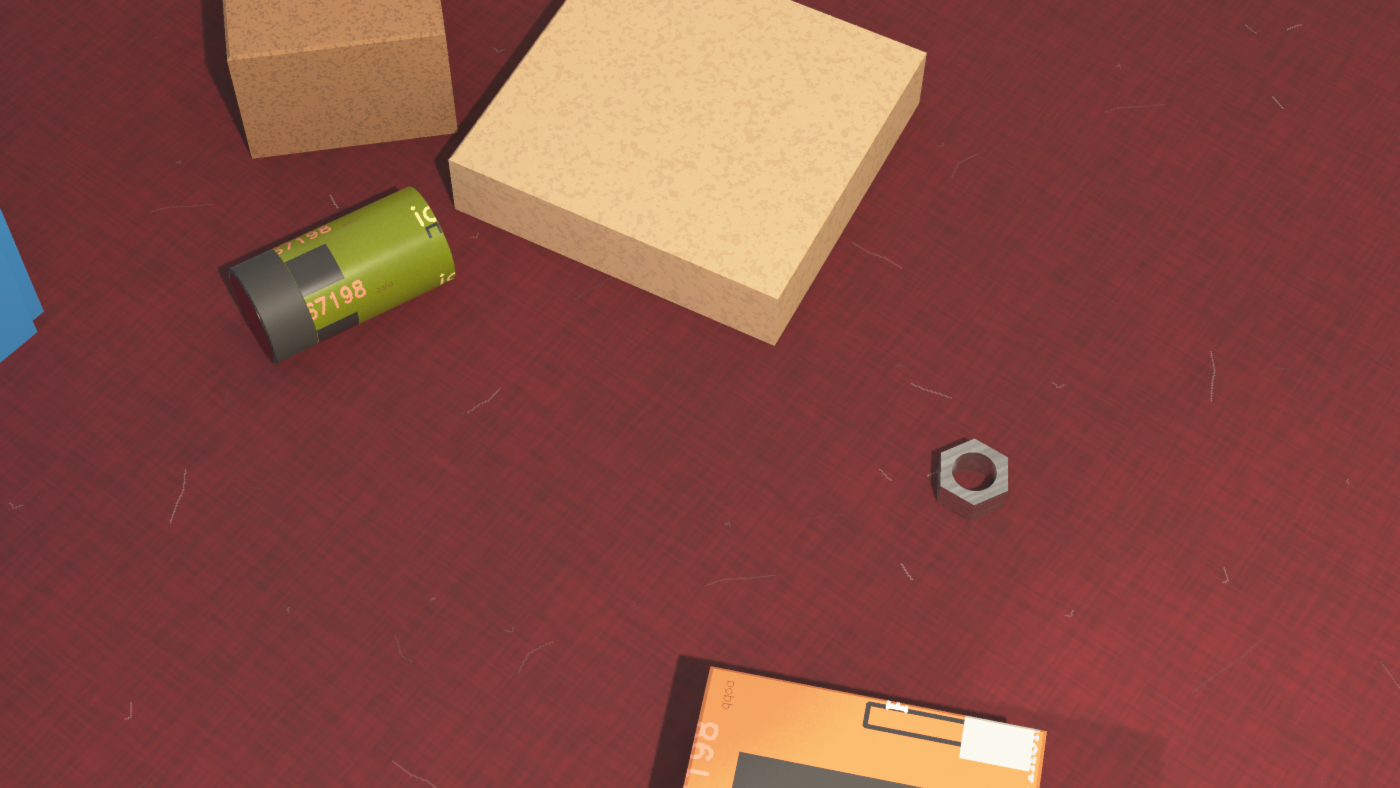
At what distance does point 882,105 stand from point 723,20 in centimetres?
5.0

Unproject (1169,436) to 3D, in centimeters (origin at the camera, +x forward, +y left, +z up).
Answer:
(53.9, -11.6, -1.0)

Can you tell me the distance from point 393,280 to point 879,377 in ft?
0.403

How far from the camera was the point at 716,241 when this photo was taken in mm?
542

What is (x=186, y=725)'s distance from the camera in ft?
1.623

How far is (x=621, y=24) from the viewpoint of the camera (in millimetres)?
580

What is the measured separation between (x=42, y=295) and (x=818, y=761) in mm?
239

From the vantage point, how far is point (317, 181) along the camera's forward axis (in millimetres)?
578

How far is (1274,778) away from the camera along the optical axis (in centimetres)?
49.1

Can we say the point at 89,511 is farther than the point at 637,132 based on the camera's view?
No

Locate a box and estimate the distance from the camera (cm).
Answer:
[692, 146], 55.8 cm

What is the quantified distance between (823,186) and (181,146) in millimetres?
173

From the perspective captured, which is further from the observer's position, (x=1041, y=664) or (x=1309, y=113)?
(x=1309, y=113)

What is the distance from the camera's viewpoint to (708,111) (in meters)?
0.564

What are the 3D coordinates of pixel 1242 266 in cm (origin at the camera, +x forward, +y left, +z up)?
(56.7, -14.1, 3.3)

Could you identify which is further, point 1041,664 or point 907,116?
point 907,116

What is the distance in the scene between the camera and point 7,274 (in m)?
0.529

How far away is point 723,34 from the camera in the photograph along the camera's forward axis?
0.578 metres
